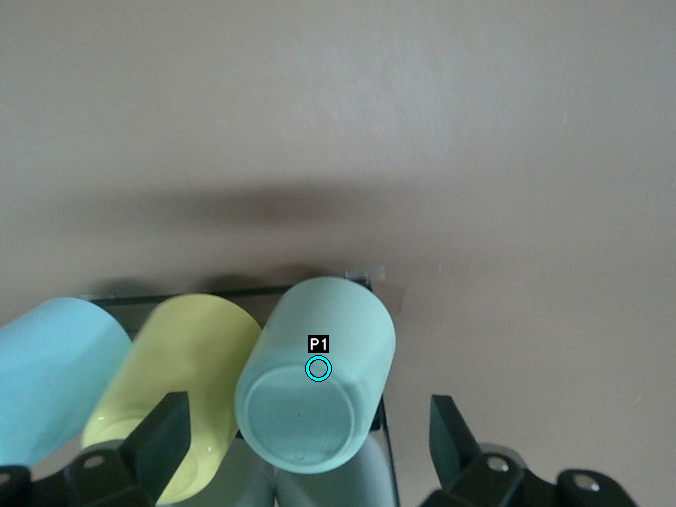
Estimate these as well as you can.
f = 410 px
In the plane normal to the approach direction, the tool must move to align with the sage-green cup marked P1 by 0.1 inches to the right and 0.6 inches up.
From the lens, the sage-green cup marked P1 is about 6.4 inches away.
